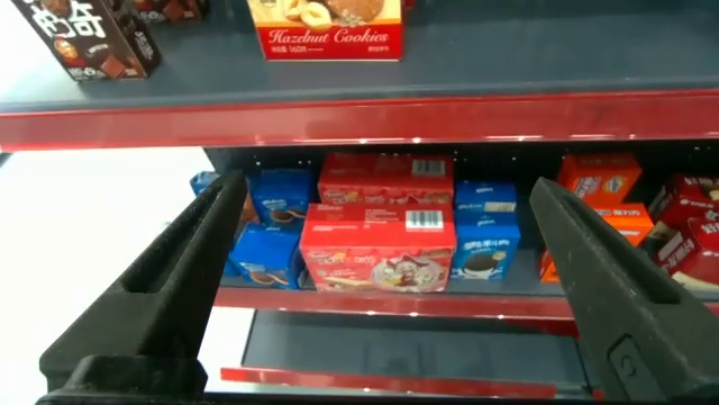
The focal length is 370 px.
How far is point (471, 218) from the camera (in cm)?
58.4
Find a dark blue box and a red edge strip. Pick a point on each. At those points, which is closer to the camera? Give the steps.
Dark blue box: pixel (488, 230), depth ≈ 56.6 cm
Red edge strip: pixel (640, 116), depth ≈ 30.1 cm
Depths: 30.1 < 56.6
Closer to the camera: red edge strip
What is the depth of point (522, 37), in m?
0.365
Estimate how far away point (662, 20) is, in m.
0.365
